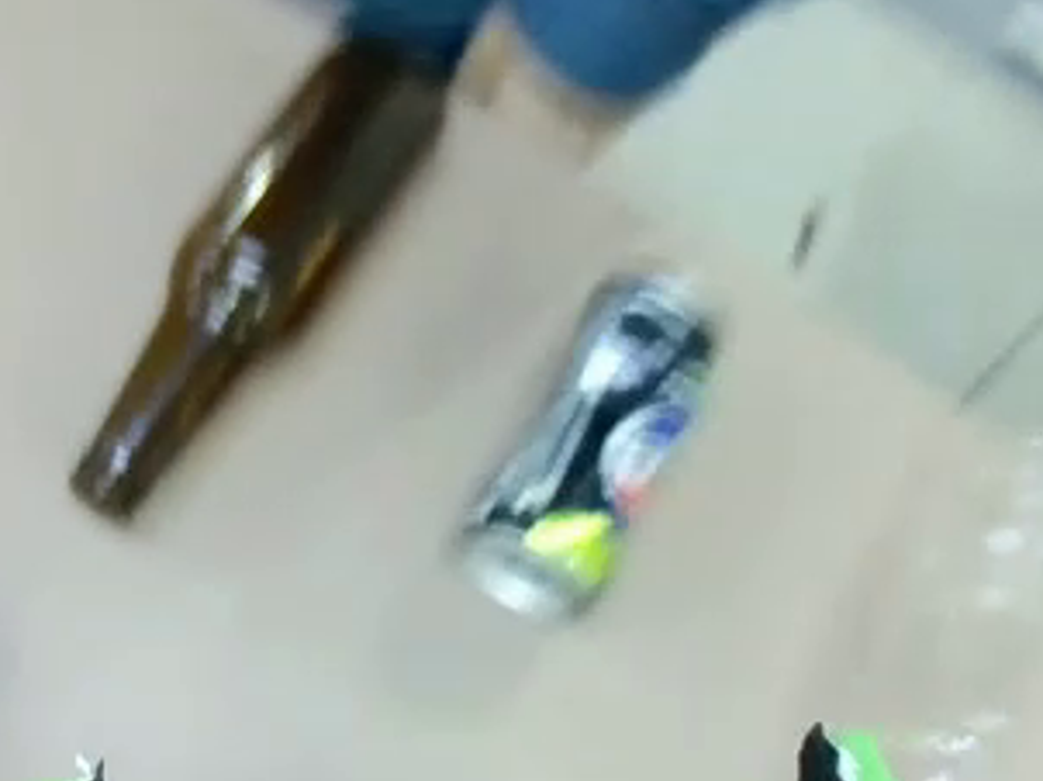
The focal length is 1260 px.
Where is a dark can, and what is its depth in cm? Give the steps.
Pixel: (588, 450)
Opposite edges: (507, 605), (679, 281)
Apparent span = sqrt((679 - 507)^2 + (605 - 281)^2) = 367 px
Actual span ≈ 12.8 cm
Depth = focal length * actual span / apparent span = 1260 * 12.8 / 367 = 43.9 cm
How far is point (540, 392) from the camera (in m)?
0.463
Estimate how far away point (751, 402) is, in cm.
47.5
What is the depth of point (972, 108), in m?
1.650
